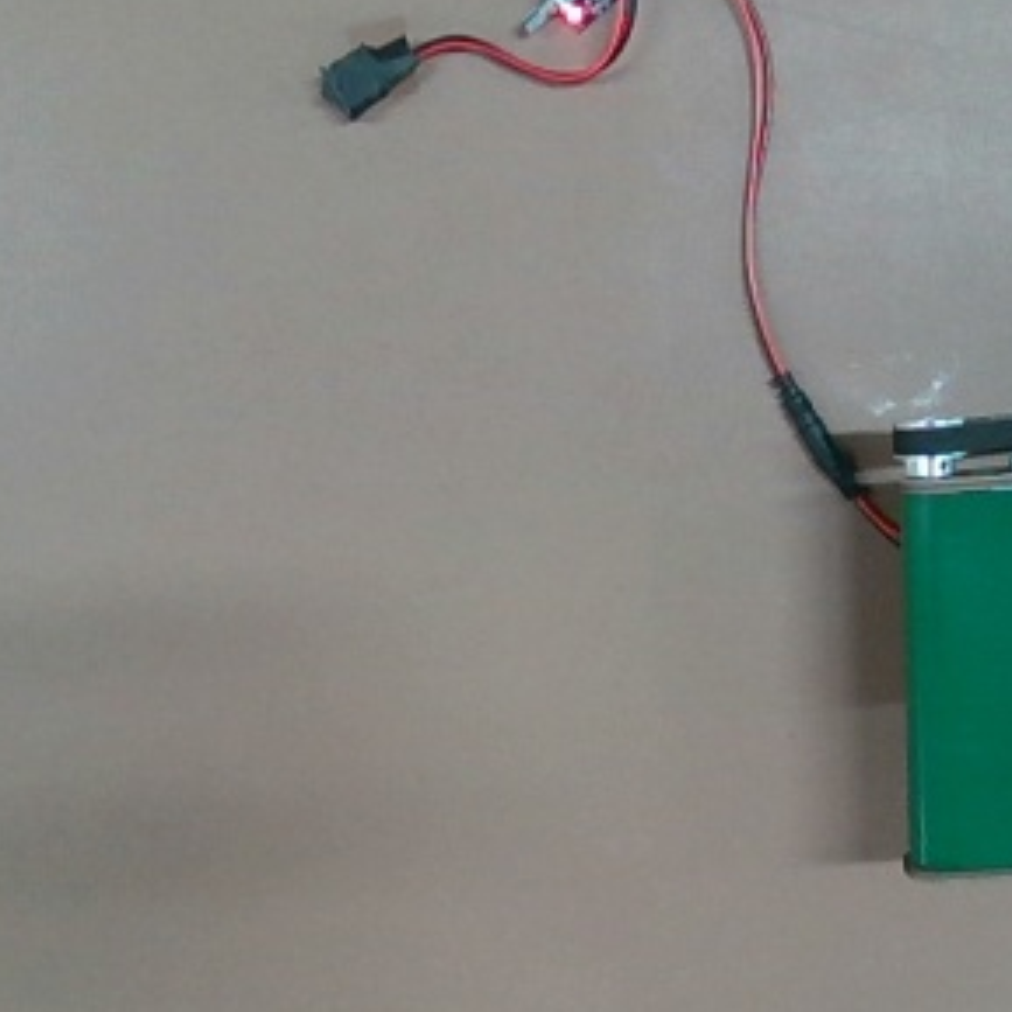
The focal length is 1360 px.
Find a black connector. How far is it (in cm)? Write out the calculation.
Pixel: (358, 82)
Edges: (331, 100), (409, 41)
Size in pixels = √((409 - 331)² + (100 - 41)²) = 98 px
Real size ≈ 3.8 cm
Distance = focal length · real size / size in pixels = 1360 · 3.8 / 98 = 52.7 cm
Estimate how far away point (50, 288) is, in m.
0.56
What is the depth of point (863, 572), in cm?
57.8
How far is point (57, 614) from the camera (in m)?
0.59
